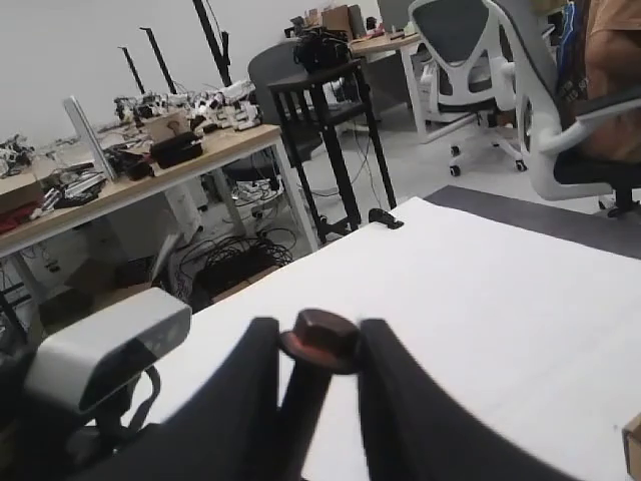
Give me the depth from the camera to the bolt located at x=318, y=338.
Roughly 0.12 meters.
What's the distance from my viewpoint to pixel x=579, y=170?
Roughly 1.42 meters.
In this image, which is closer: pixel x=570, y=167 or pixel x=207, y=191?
Pixel x=570, y=167.
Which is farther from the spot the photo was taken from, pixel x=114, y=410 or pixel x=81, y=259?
Pixel x=81, y=259.
